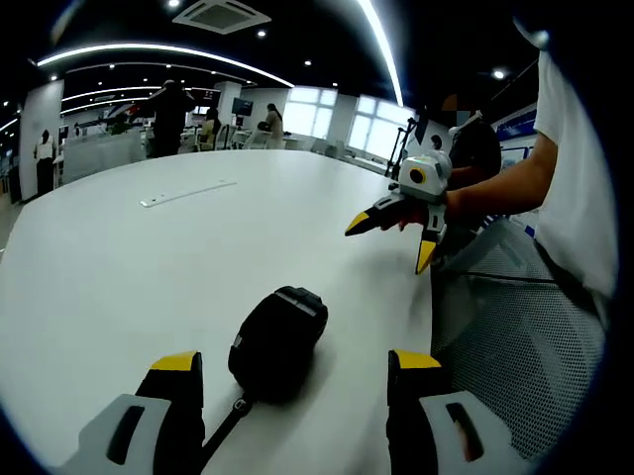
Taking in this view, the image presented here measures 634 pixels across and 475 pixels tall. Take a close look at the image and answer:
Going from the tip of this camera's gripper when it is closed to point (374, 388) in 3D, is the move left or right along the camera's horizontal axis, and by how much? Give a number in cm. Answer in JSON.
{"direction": "right", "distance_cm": 6.5}

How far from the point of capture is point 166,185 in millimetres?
480

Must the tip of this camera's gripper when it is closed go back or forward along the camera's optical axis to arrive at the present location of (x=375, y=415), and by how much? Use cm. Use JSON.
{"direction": "forward", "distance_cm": 2.7}

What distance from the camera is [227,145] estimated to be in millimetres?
3043

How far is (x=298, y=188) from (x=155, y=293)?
0.554 m

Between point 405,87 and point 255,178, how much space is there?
17.401 feet

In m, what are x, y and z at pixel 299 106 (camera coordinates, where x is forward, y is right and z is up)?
(5.274, -0.193, 4.398)

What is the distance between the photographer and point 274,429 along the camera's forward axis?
0.395 ft

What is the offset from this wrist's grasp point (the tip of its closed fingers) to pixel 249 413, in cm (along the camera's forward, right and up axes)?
(1.3, -5.0, -7.3)

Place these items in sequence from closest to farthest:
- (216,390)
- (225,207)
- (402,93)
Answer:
1. (216,390)
2. (225,207)
3. (402,93)

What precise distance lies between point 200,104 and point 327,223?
3.843 meters

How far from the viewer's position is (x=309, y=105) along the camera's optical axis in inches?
203.29

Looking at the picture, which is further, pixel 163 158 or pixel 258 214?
pixel 163 158

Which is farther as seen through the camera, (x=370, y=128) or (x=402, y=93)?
(x=370, y=128)

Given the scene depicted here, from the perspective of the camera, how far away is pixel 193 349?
0.163 meters

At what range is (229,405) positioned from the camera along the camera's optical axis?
0.425 feet

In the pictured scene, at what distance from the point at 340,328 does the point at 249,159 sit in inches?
37.29

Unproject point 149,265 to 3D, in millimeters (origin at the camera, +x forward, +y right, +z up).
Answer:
(231, -217, -20)

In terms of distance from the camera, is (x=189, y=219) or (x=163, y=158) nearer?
(x=189, y=219)

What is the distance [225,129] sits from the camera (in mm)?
2753

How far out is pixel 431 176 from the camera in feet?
0.840

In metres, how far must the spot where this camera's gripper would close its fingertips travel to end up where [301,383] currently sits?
0.079

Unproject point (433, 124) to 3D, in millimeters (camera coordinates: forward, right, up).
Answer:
(3925, 3281, 3273)

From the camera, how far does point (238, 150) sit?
45.82 inches

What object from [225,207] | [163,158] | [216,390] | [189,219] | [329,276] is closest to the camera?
[216,390]

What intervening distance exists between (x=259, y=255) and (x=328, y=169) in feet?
3.226

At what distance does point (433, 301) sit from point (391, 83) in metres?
5.731
